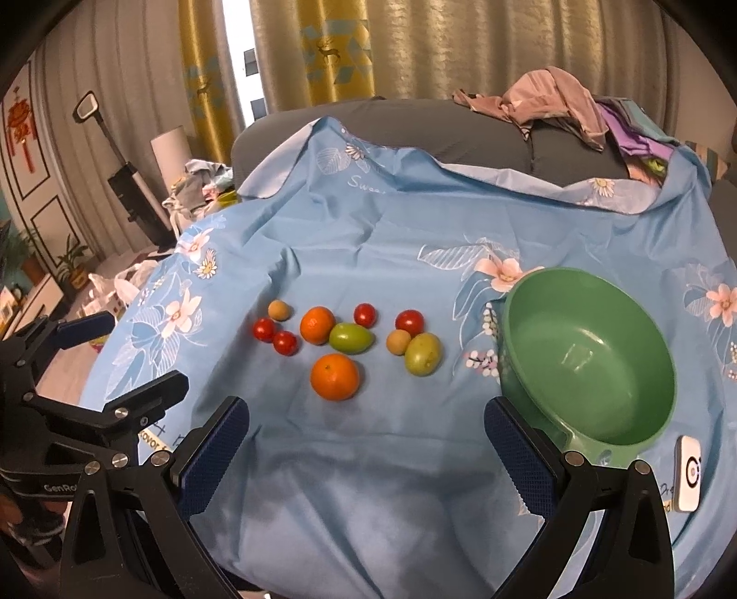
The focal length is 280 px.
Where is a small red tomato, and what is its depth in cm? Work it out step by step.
Position in the image: (410, 321)
Edges: (398, 315), (423, 328)
Span in pixels = sqrt((423 - 398)^2 + (328 - 315)^2) = 28 px
Physical span: about 3.1 cm
Depth = focal length * physical span / span in pixels = 280 * 3.1 / 28 = 31.0 cm
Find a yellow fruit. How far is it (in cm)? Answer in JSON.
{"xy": [397, 340], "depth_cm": 28.9}
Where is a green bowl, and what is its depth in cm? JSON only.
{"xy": [587, 365], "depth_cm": 24.8}
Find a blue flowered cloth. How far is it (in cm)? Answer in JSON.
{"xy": [385, 491], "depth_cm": 19.5}
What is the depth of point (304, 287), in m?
0.39
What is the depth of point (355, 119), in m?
0.54
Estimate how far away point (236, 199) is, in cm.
72.0
